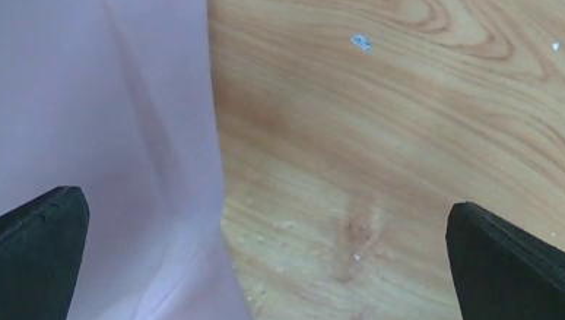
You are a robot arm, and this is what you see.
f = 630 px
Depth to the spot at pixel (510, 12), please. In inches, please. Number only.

10.1

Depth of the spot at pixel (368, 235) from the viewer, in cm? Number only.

25.2

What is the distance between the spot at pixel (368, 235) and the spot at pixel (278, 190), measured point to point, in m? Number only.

0.041

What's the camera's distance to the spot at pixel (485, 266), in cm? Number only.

12.4

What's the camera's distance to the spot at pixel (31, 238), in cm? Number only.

11.8

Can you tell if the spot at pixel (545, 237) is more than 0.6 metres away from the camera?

nope

